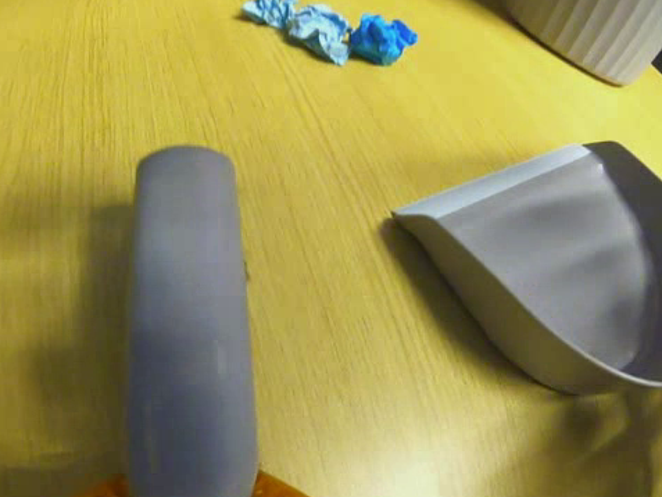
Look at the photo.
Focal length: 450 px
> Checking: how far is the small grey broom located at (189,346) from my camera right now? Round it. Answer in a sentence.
In camera coordinates, the small grey broom located at (189,346) has a depth of 11 centimetres.
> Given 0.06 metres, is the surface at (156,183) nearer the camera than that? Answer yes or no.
no
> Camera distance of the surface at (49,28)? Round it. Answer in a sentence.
Seen from the camera, the surface at (49,28) lies at a depth of 25 centimetres.
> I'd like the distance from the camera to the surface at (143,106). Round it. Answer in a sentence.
From the viewpoint of this photo, the surface at (143,106) is 22 centimetres away.
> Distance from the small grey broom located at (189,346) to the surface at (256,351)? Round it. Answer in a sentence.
The distance from the surface at (256,351) to the small grey broom located at (189,346) is 6 centimetres.
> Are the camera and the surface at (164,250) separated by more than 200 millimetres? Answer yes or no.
no
